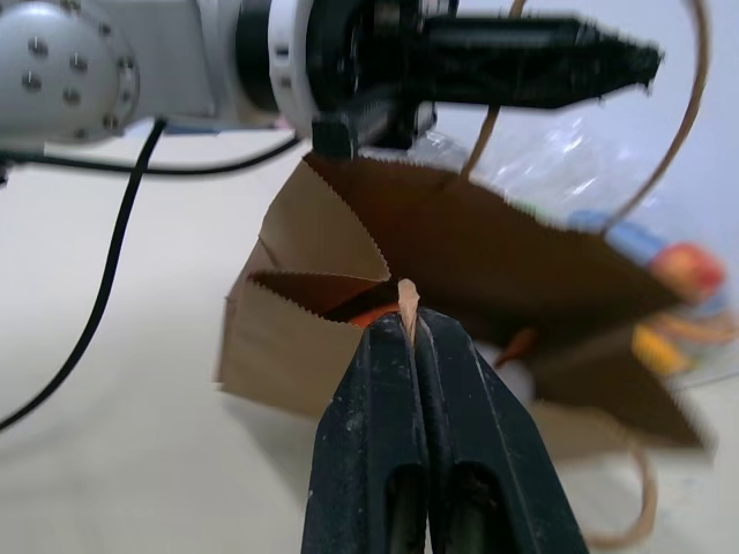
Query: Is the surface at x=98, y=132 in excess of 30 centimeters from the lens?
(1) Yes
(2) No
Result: (2) No
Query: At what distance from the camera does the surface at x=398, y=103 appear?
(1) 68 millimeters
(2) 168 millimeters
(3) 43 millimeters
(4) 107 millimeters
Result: (2) 168 millimeters
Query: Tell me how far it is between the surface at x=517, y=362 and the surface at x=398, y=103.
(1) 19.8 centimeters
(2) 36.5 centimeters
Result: (1) 19.8 centimeters
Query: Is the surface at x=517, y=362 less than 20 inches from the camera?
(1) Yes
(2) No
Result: (1) Yes
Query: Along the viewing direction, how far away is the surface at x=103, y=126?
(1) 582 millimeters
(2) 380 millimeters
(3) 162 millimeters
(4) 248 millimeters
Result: (3) 162 millimeters
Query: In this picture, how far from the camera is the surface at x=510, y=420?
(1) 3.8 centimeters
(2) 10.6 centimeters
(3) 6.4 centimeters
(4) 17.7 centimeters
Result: (3) 6.4 centimeters
